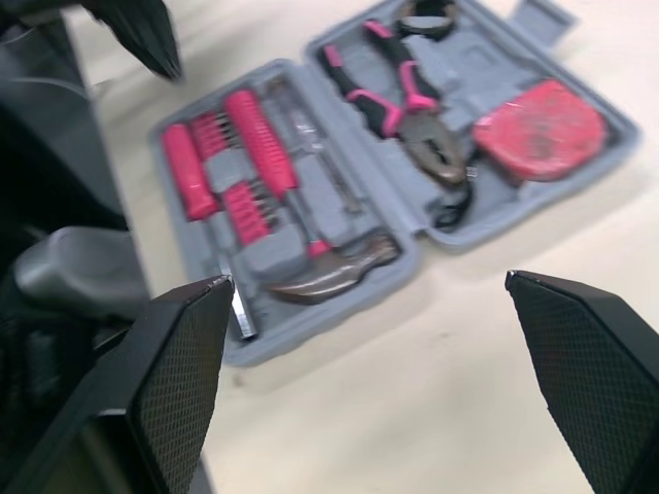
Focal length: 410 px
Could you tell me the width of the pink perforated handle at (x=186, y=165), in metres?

0.020 m

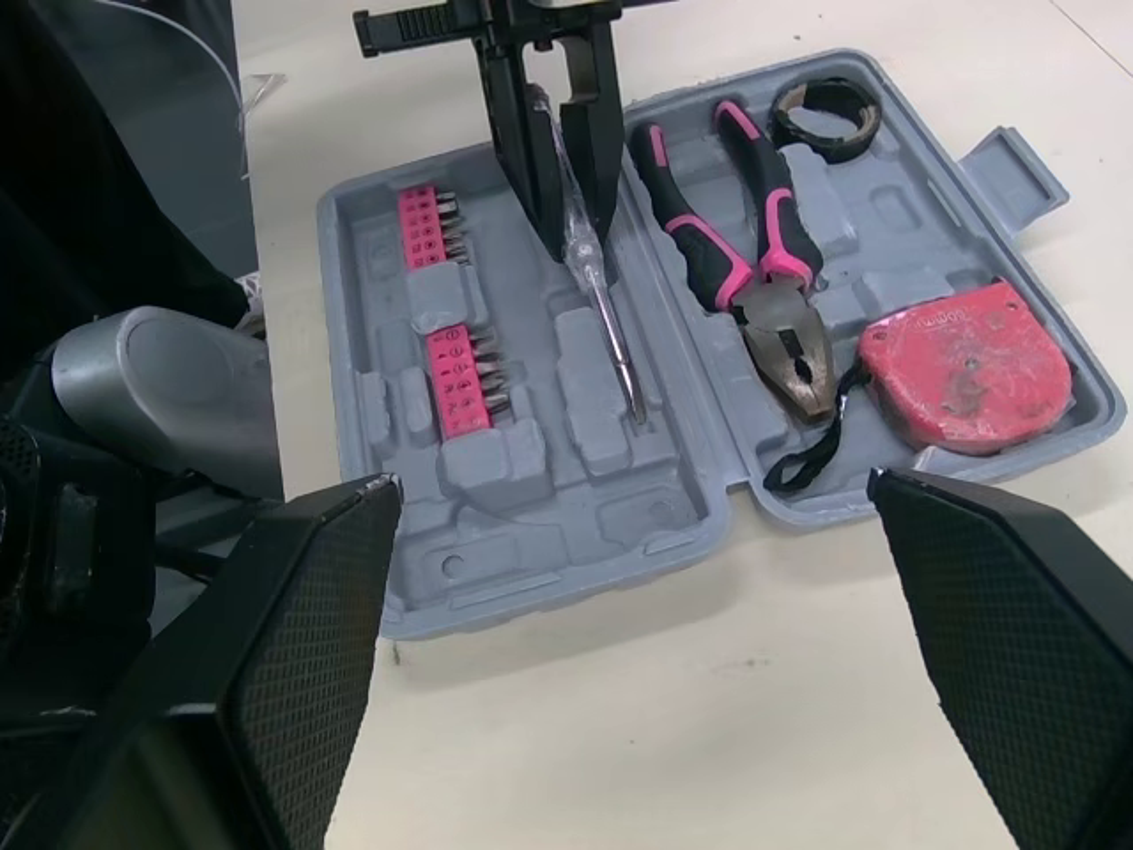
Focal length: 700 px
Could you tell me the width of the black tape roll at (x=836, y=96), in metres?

0.044 m

